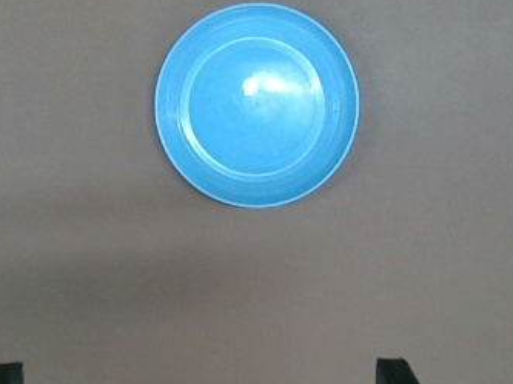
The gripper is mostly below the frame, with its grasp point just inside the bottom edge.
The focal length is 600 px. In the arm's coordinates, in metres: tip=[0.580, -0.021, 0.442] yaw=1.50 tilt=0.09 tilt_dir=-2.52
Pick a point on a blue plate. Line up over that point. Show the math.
Blue plate: pixel (258, 90)
Where the gripper would land: (250, 195)
Gap right in the picture ≈ 0.008 m
Gap up in the picture ≈ 0.103 m
Picture right, in the arm's axes = (cos(yaw), sin(yaw)) = (cos(1.50), sin(1.50)) = (0.071, 0.997)
Picture up, in the arm's axes = (-sin(yaw), cos(yaw)) = (-0.997, 0.071)
Move = gap right × picture right + gap up × picture up = 0.008 × (0.071, 0.997) + 0.103 × (-0.997, 0.071) = (-0.102, 0.015) m
Goal = tip + move = (0.580, -0.021) + (-0.102, 0.015) = (0.478, -0.006) m
Distance to move = √((-0.102)² + 0.015²) = 0.103 m
Lined up already (within 0.02 m)? 0.103 ≥ 0.02, so no
